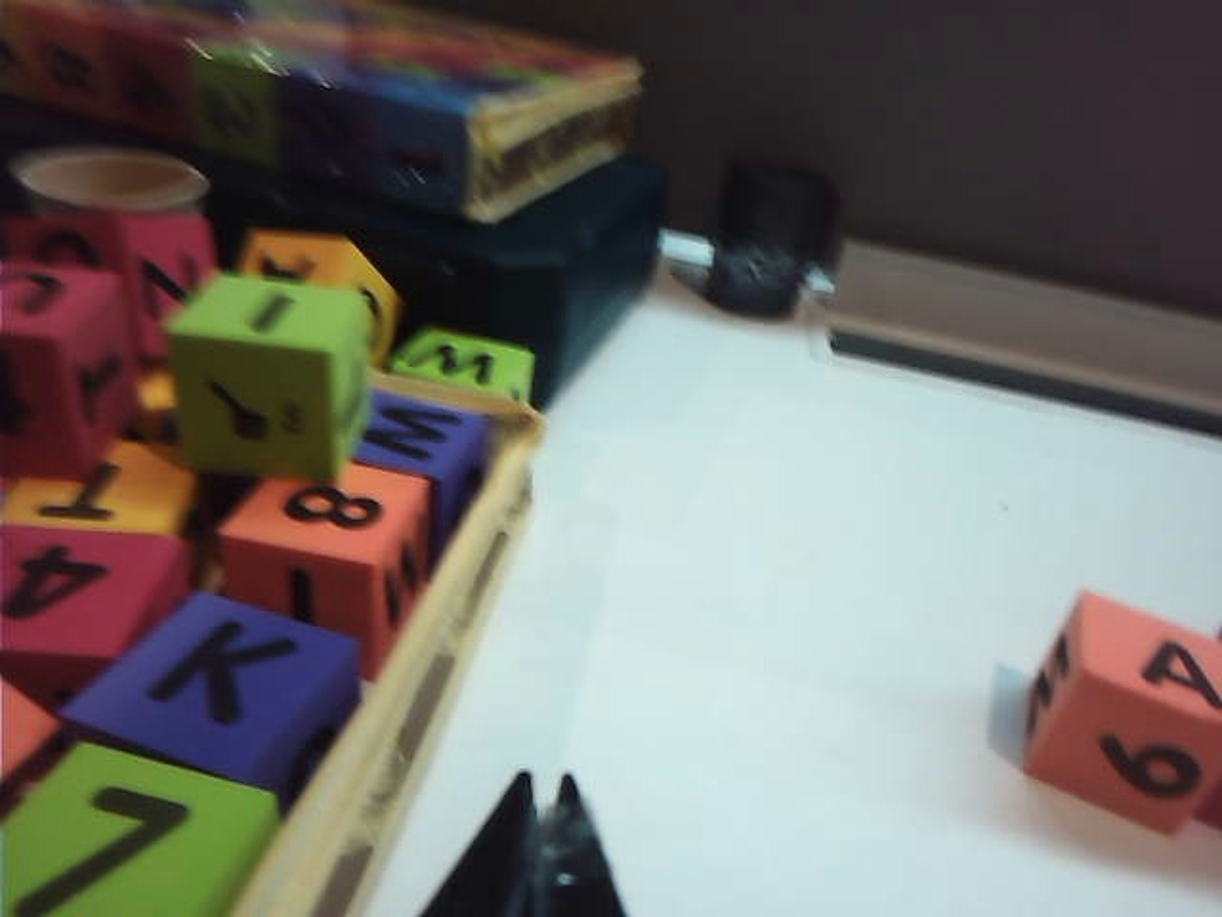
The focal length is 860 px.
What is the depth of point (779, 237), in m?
0.635
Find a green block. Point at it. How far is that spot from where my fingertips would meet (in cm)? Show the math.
Where the fingertips would meet: pixel (542, 808), depth ≈ 9.5 cm
Green block: pixel (270, 354), depth ≈ 27.5 cm
Ahead = object depth - fingertip depth = 27.5 - 9.5 = 18.0 cm
Right of the fingertips ≈ -10.4 cm
Down from the fingertips ≈ -7.2 cm
Distance = √(ahead² + right² + down²) = √(18.0² + (-10.4)² + (-7.2)²) = 22.0 cm
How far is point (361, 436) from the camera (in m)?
0.329
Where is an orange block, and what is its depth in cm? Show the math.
Position in the image: (1127, 702)
Edge pixels: (1096, 803), (1171, 623)
Size in the image = √((1171 - 1096)² + (803 - 623)²) = 195 px
Actual size ≈ 7.0 cm
Distance from the camera = focal length · actual size / size in the image = 860 · 7.0 / 195 = 30.9 cm
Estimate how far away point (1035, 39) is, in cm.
61.4
